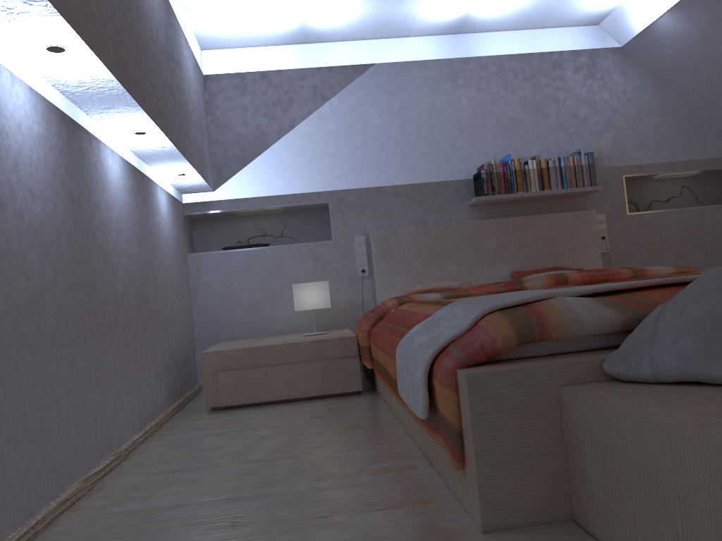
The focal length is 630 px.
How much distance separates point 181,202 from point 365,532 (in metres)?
3.29

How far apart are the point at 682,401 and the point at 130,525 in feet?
4.60

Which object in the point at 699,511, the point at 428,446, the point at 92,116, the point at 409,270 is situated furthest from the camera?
the point at 409,270

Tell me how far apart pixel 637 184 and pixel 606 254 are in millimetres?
774

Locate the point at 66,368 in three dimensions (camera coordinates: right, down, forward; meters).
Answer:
(-0.95, 0.32, 2.03)

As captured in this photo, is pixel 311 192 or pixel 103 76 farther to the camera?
pixel 311 192

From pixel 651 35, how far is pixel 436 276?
227 cm

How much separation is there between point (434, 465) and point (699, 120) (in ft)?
13.2

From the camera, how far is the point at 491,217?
14.9 feet

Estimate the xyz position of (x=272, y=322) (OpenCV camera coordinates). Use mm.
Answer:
(-620, 363, 4379)

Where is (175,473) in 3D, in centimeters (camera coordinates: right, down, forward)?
(-65, 71, 219)

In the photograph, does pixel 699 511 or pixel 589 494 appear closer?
pixel 699 511

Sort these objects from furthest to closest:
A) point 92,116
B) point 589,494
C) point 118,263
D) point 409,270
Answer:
point 409,270 → point 118,263 → point 92,116 → point 589,494

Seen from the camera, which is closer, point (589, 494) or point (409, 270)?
point (589, 494)

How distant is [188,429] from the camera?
296 cm

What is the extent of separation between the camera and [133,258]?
296 cm

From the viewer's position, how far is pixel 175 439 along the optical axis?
9.07 feet

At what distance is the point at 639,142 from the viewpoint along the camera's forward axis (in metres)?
4.67

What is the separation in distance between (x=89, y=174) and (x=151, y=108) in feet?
1.32

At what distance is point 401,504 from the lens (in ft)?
5.38

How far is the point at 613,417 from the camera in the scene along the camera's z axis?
118cm

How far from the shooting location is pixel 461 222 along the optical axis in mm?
4422

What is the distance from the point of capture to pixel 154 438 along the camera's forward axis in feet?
9.28
